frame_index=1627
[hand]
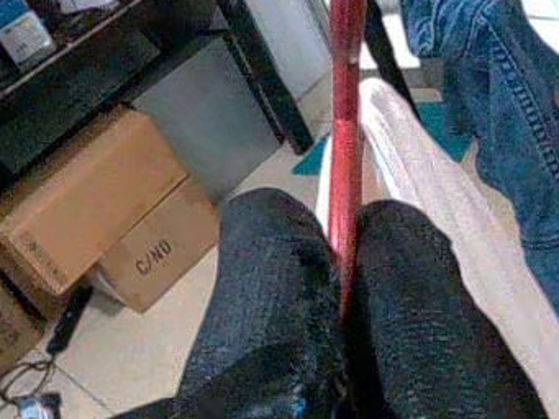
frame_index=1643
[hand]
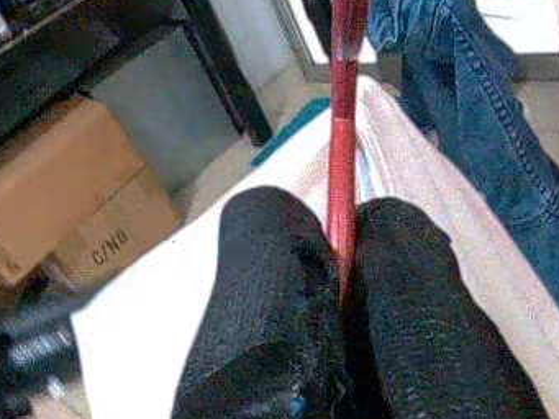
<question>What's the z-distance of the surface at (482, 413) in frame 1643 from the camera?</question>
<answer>Approximately 0.06 metres.</answer>
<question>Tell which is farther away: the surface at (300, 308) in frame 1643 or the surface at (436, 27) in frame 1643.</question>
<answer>The surface at (436, 27) in frame 1643.</answer>
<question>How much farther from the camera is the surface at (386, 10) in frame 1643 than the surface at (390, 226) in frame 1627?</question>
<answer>0.50 metres.</answer>
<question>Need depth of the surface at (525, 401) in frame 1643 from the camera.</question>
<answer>Approximately 0.06 metres.</answer>
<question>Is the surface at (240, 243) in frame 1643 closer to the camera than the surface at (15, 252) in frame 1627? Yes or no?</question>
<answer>Yes.</answer>
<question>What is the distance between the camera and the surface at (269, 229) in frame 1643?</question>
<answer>Approximately 0.08 metres.</answer>
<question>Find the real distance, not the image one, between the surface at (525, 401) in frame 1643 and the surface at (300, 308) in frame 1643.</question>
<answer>Approximately 0.02 metres.</answer>
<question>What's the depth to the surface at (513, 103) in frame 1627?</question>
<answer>Approximately 0.47 metres.</answer>
